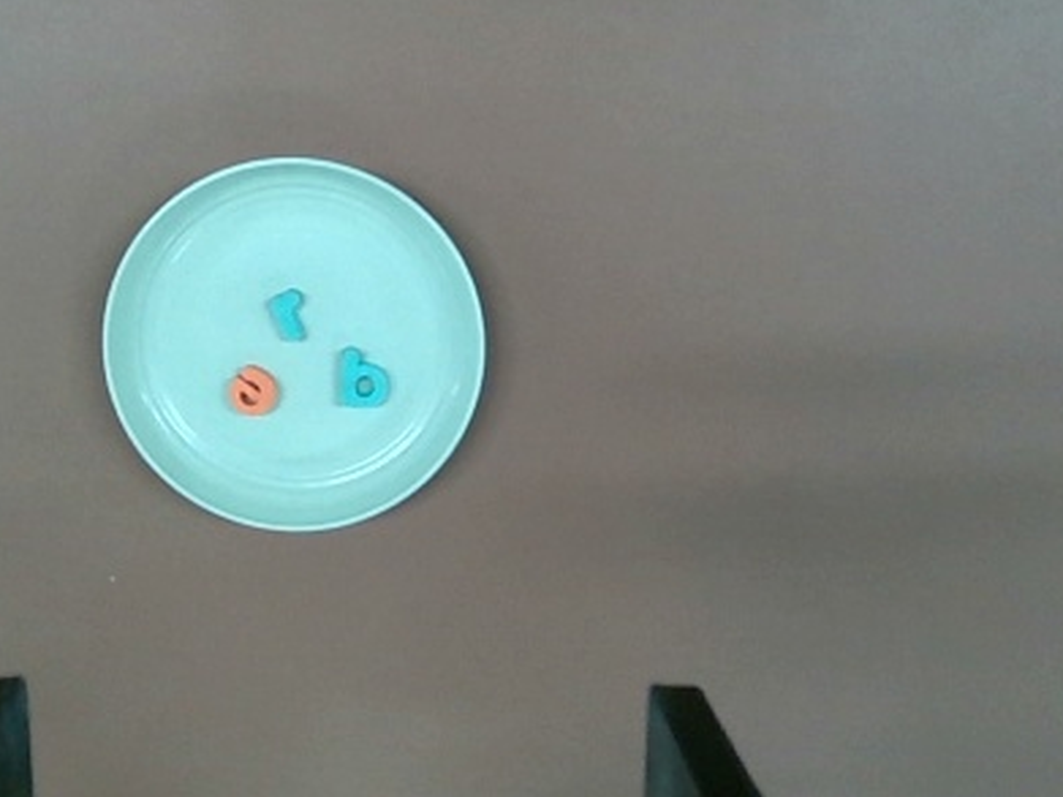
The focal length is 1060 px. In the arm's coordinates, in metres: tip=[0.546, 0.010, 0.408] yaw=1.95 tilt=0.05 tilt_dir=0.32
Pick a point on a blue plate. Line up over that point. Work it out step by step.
Blue plate: at (292, 322)
Where the gripper would land: (391, 313)
Error right in the picture ≈ -0.053 m
Error up in the picture ≈ -0.004 m
Picture right, in the arm's axes = (cos(yaw), sin(yaw)) = (cos(1.95), sin(1.95)) = (-0.370, 0.929)
Picture up, in the arm's axes = (-sin(yaw), cos(yaw)) = (-0.929, -0.370)
Move = error right × picture right + error up × picture up = -0.053 × (-0.370, 0.929) + (-0.004) × (-0.929, -0.370) = (0.023, -0.048) m
New position = tip + move = (0.546, 0.010) + (0.023, -0.048) = (0.569, -0.038) m
Length of the move = √(0.023² + (-0.048)²) = 0.053 m
Lined up to begin with (within 0.02 m)? 0.053 ≥ 0.02, so no
